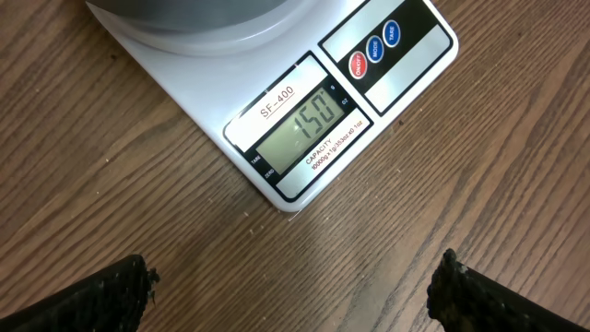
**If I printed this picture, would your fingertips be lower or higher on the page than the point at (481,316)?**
Higher

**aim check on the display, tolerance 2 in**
Yes

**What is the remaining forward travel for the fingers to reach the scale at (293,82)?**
3.9 in

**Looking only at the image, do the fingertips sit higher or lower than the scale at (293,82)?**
Lower

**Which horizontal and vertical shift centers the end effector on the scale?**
Left by 0.0 in / up by 1.6 in

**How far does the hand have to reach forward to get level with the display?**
3.7 in

